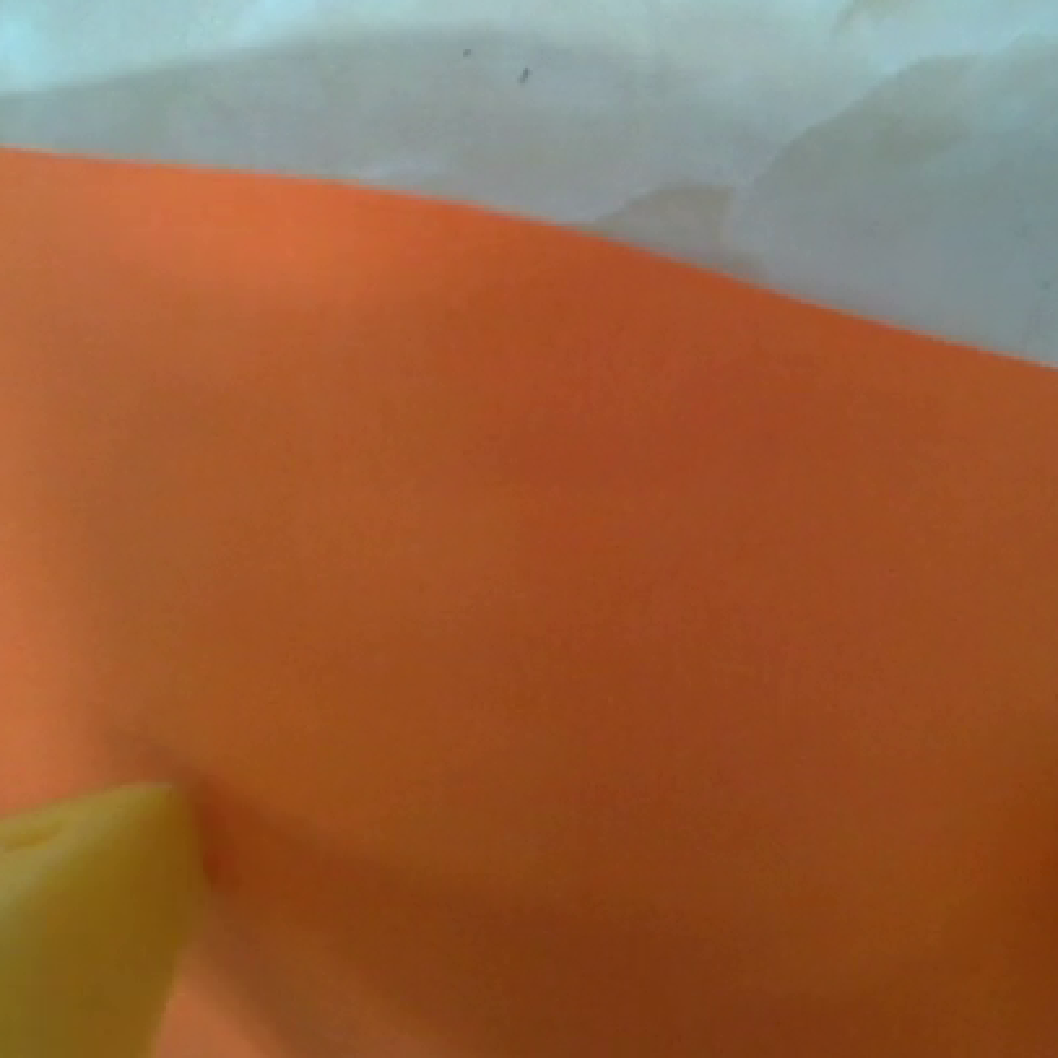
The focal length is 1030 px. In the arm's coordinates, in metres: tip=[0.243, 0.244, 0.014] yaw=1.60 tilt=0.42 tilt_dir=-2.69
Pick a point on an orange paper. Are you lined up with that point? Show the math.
Orange paper: at (645, 656)
Going straight down, the gripper lands at: (666, 811)
Error right in the picture: about -0.002 m
Error up in the picture: about 0.015 m
Picture right, in the arm's axes = (cos(yaw), sin(yaw)) = (cos(1.60), sin(1.60)) = (-0.029, 1.000)
Picture up, in the arm's axes = (-sin(yaw), cos(yaw)) = (-1.000, -0.029)
Move = error right * picture right + error up * picture up = -0.002 * (-0.029, 1.000) + 0.015 * (-1.000, -0.029) = (-0.015, -0.002) m
New position = tip + move = (0.243, 0.244) + (-0.015, -0.002) = (0.228, 0.242) m
Length of the move = sqrt((-0.015)^2 + (-0.002)^2) = 0.015 m
Lined up (within 0.02 m)? 0.015 < 0.02, so yes
